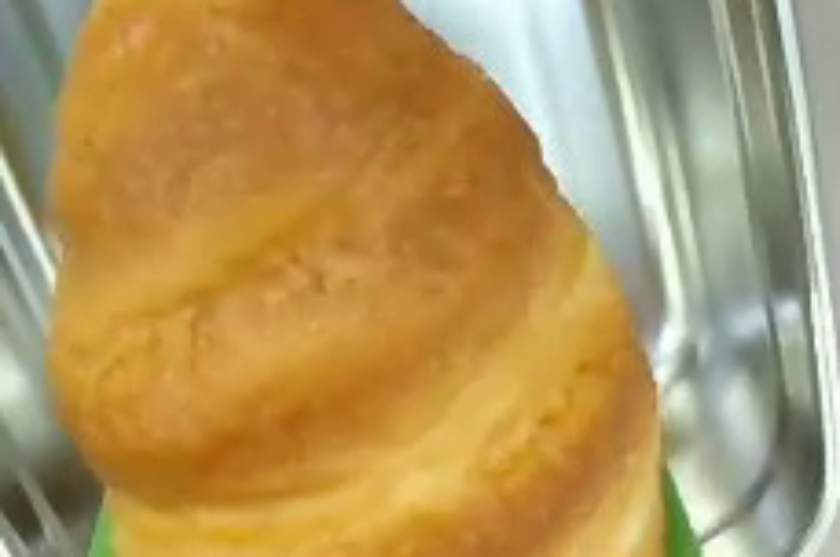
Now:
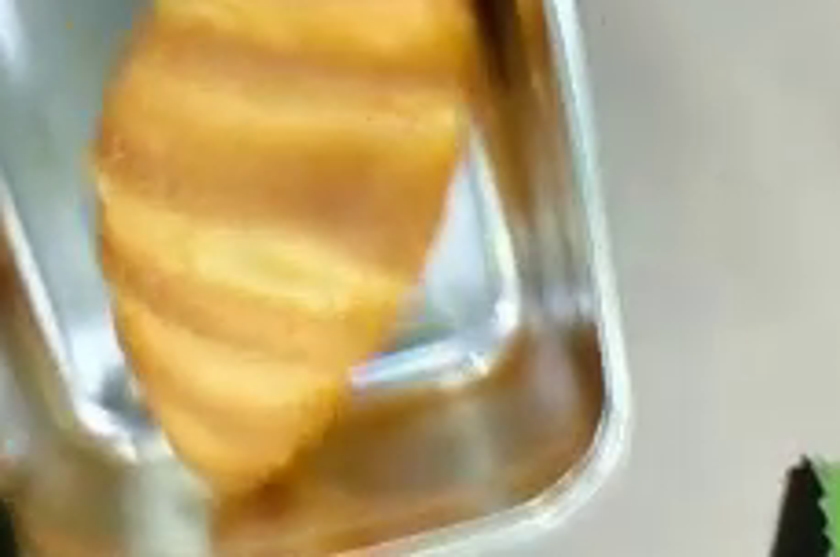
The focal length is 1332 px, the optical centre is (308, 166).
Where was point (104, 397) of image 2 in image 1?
hidden
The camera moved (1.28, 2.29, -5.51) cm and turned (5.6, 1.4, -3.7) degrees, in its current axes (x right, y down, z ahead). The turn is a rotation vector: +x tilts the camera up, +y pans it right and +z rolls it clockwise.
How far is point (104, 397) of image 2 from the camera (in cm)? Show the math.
Same point in image 1: hidden, so can't triangulate
Depth by eye ≈ 29.6 cm
